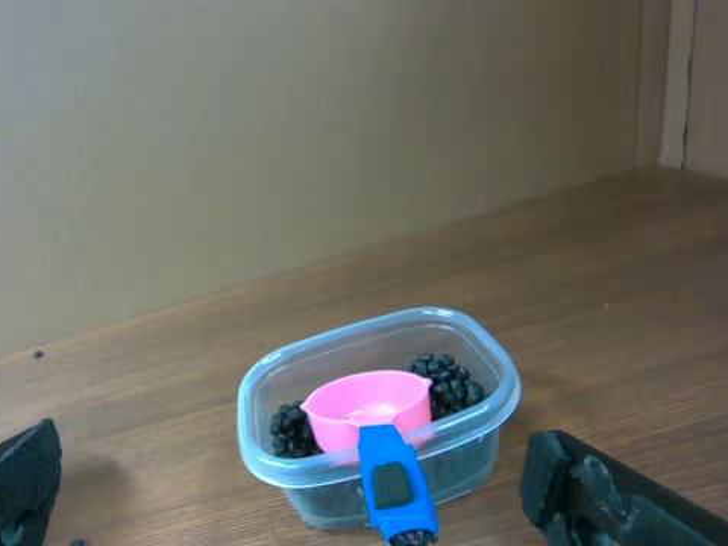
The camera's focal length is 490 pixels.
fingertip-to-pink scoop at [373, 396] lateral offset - right 5 centimetres
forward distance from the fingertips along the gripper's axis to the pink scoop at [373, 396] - 19 centimetres
